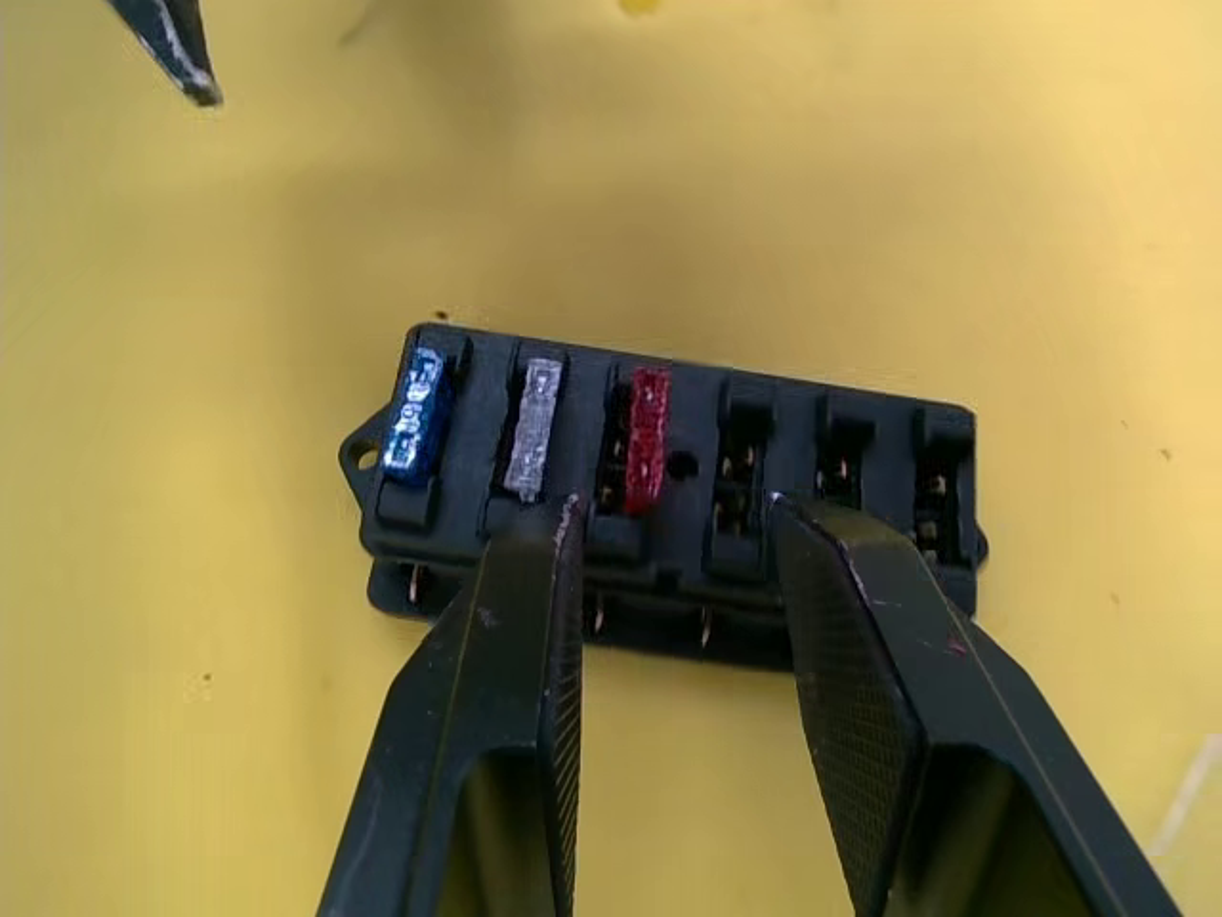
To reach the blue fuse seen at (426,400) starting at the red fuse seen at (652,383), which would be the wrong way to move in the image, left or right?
right
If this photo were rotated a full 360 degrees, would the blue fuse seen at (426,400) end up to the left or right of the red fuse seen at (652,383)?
left
